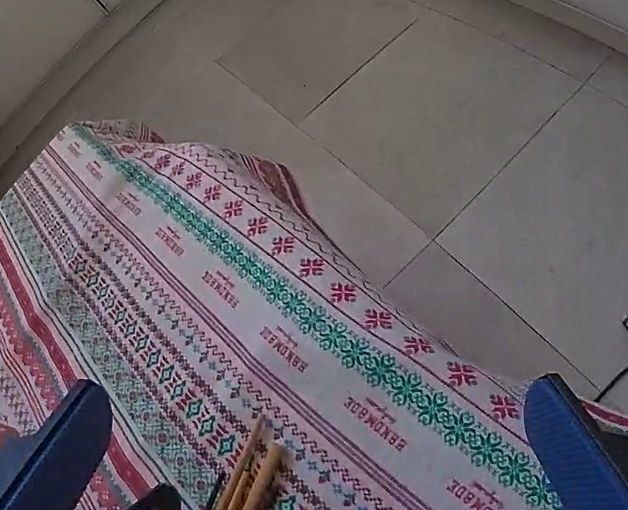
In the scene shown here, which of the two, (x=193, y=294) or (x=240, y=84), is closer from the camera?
(x=193, y=294)

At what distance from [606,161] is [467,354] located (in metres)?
0.277

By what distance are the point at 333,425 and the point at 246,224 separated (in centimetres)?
15.4

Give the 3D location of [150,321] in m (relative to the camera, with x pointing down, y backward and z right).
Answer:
(0.048, -0.355, -0.117)

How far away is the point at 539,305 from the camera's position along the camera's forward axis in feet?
1.623

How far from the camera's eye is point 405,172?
0.635 metres

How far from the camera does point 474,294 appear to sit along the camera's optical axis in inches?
20.95

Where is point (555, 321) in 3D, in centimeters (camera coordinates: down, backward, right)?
(6.9, -48.0, 24.5)

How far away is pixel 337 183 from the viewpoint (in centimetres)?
67.3

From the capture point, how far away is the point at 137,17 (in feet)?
3.695

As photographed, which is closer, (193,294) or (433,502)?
(433,502)

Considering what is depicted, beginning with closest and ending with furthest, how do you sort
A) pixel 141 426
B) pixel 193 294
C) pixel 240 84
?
pixel 141 426 < pixel 193 294 < pixel 240 84

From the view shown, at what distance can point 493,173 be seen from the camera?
1.902ft

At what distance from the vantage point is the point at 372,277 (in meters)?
0.593

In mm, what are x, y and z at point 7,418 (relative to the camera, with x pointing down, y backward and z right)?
(147, -383, -272)

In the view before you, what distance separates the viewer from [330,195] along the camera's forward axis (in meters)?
0.670

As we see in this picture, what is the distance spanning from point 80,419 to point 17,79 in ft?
4.048

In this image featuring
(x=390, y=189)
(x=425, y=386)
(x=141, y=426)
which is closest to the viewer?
(x=425, y=386)

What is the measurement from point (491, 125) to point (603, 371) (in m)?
0.332

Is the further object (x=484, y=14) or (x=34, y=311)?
(x=484, y=14)

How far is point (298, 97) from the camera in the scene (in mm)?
778

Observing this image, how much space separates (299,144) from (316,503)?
565 mm

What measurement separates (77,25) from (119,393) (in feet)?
3.427
